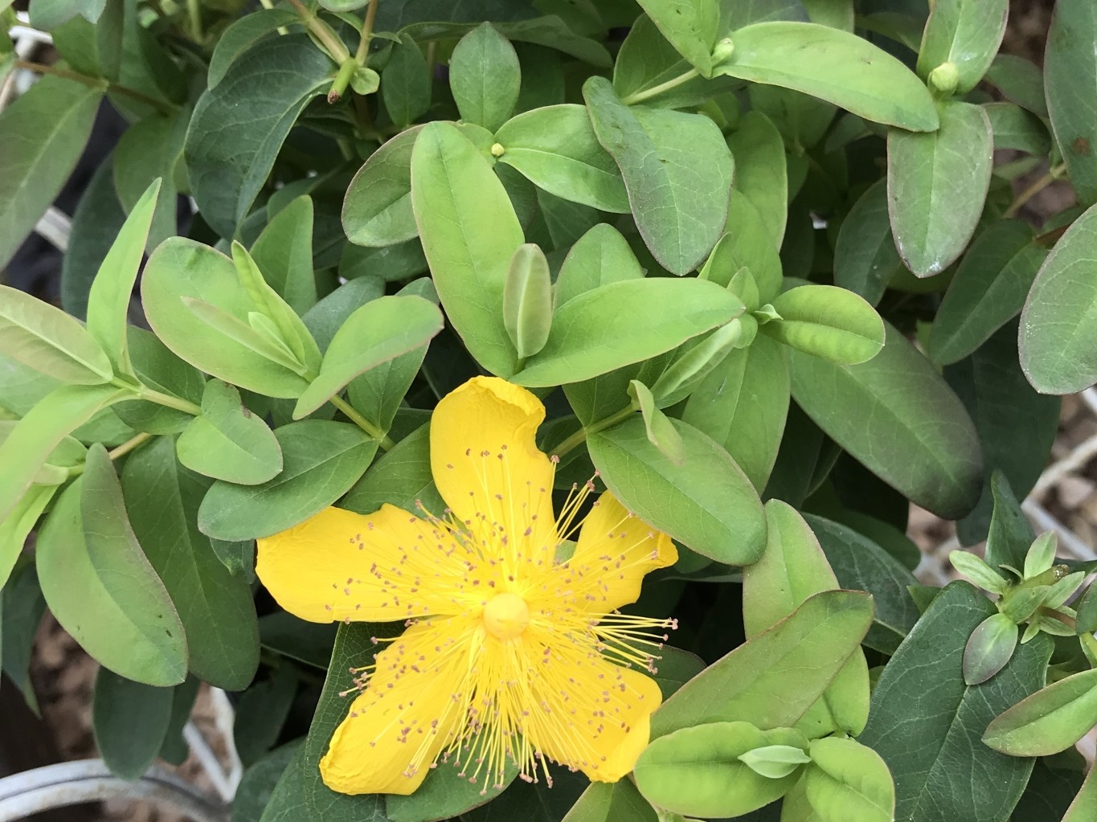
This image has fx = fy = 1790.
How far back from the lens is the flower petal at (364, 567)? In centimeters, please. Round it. Approx. 27 cm.
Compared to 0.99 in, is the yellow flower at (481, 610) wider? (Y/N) Y.
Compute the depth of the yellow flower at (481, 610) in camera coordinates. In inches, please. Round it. Approx. 11 in.
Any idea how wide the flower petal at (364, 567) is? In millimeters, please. Approx. 15 mm.
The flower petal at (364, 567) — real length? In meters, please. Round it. Approx. 0.03 m.
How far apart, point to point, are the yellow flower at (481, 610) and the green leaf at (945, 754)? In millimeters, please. Approx. 75 mm.
